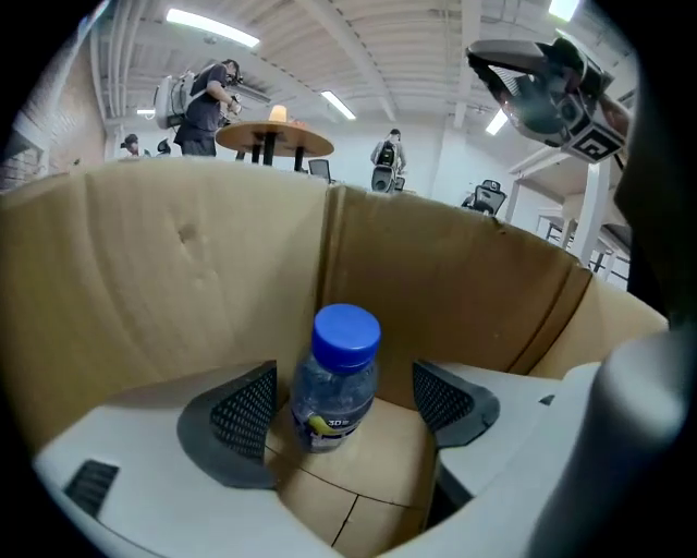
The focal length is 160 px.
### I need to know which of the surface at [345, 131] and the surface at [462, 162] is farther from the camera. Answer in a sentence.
Checking the surface at [345, 131] against the surface at [462, 162], the farther from the camera turns out to be the surface at [345, 131].

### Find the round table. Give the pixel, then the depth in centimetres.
[274, 138], 88 cm

